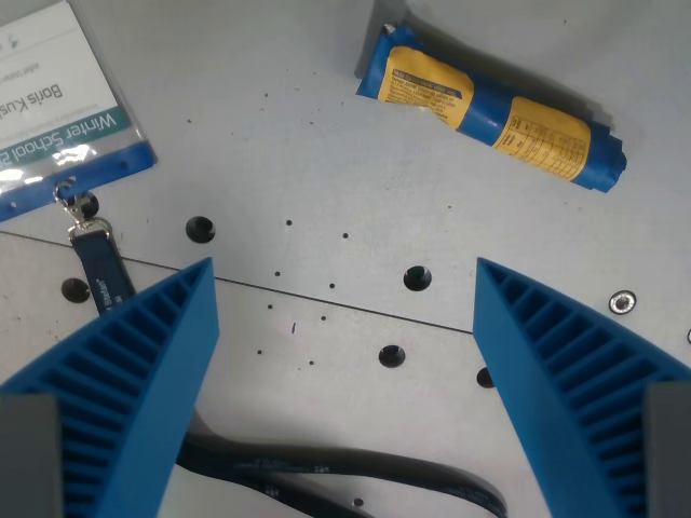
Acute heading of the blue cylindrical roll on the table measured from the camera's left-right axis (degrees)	21 deg
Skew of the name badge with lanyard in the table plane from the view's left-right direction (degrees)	77 deg
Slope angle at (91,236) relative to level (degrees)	8 deg
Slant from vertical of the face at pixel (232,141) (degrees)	90 deg
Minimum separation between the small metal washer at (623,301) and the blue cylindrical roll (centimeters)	9 cm
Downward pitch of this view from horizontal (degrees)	65 deg
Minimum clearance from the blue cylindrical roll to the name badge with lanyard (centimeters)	17 cm
